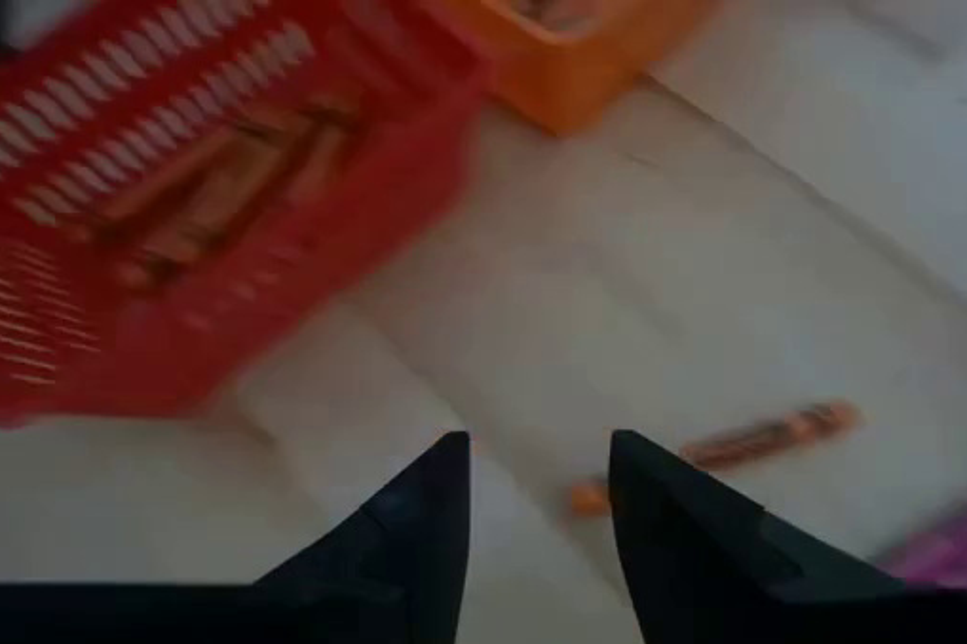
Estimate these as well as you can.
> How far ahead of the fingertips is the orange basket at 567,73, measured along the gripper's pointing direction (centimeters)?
about 9.6 cm
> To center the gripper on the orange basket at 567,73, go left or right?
right
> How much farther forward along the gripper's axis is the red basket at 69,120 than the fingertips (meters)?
about 0.115 m
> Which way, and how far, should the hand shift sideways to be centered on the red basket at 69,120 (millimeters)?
left 147 mm
